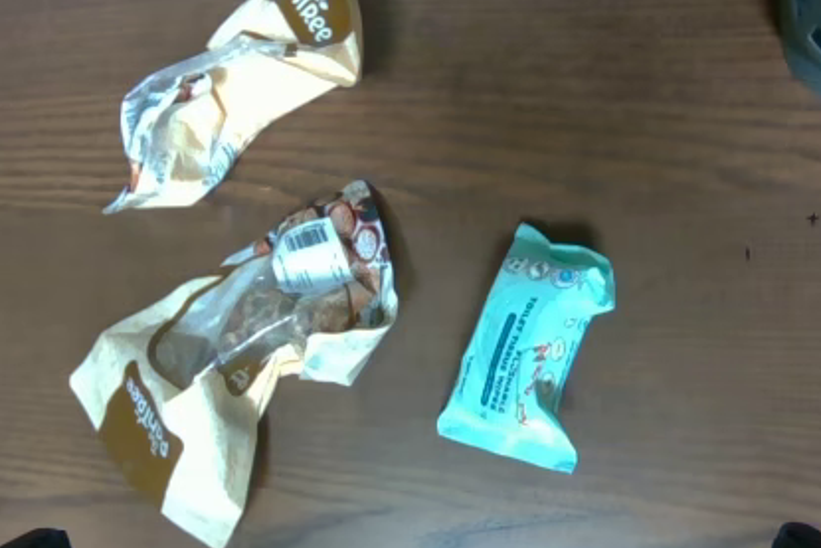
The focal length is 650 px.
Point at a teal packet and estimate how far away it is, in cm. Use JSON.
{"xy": [554, 281], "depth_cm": 32.0}
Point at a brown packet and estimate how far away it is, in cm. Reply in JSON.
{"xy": [289, 313], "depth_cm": 34.0}
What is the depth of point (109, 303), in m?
0.415
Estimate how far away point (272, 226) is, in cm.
39.9
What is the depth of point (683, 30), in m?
0.365
